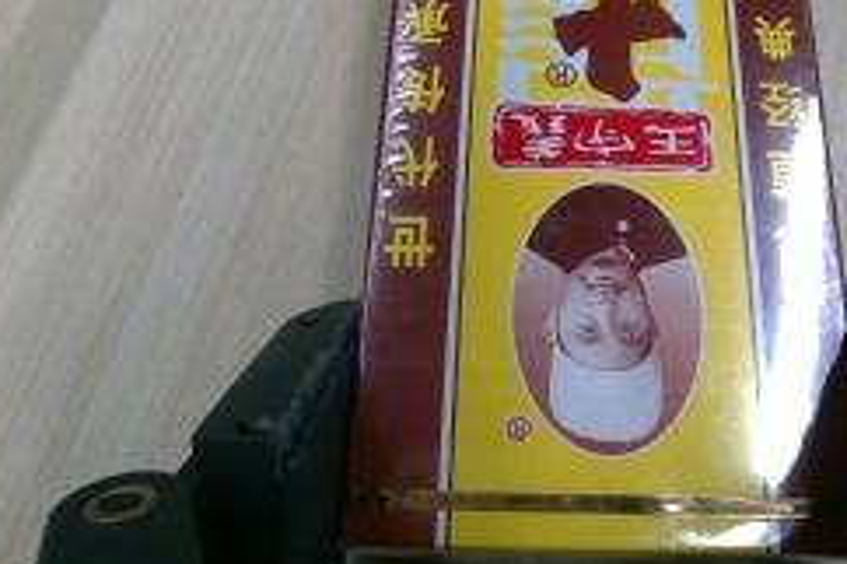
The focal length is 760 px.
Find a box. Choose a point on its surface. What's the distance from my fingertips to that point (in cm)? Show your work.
Where the fingertips would meet: pixel (597, 348), depth ≈ 11.2 cm
Box: pixel (603, 408), depth ≈ 7.5 cm
Ahead = object depth − fingertip depth = 7.5 − 11.2 = -3.7 cm
Right of the fingertips ≈ -0.3 cm
Down from the fingertips ≈ 0.4 cm
Distance = √(ahead² + right² + down²) = √((-3.7)² + (-0.3)² + 0.4²) = 3.7 cm
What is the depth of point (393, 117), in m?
0.09
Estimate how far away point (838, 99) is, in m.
0.13
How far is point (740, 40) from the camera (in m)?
0.09
